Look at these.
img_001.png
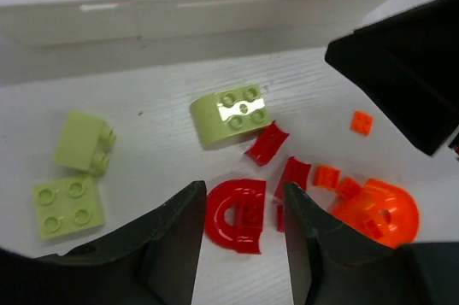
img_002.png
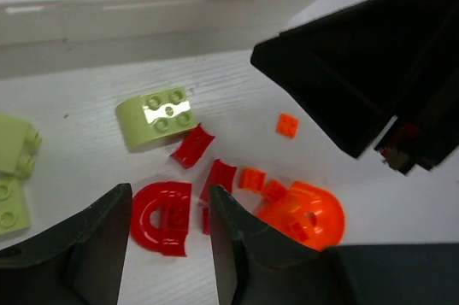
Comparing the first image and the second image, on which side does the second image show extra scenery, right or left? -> Right.
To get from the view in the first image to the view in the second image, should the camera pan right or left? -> Right.
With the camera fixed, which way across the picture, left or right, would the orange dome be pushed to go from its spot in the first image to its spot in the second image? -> Left.
